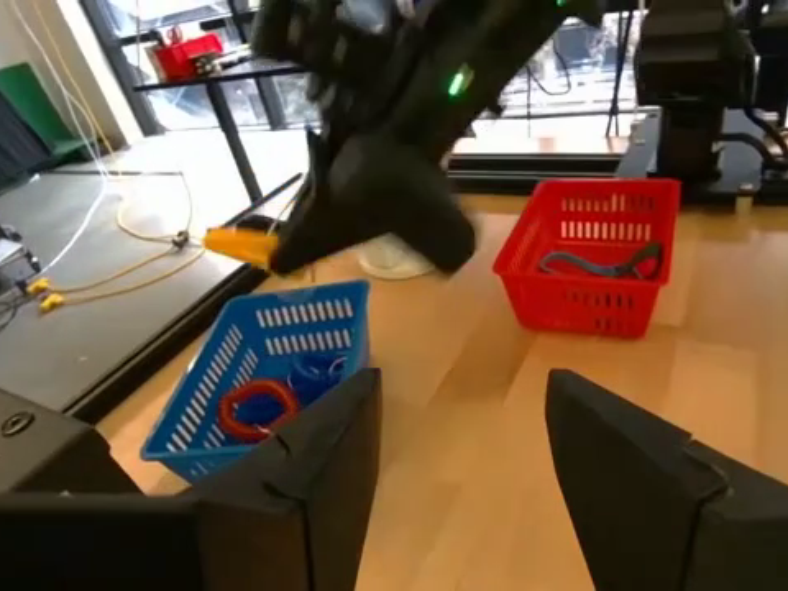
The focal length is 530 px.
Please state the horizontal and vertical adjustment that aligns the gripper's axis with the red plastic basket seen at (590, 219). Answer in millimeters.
It's 143 mm to the right and 36 mm down.
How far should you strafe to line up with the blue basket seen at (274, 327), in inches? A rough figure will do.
Around 5 in to the left.
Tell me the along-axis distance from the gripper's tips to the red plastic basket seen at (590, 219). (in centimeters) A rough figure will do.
I'd say 37 cm.
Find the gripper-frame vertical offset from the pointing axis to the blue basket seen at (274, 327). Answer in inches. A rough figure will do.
For the arm to point straight at the blue basket seen at (274, 327), its up/down shift in the tool frame is 4 in down.
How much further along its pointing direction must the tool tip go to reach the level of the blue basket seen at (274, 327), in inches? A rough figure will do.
That'd be 11 in.
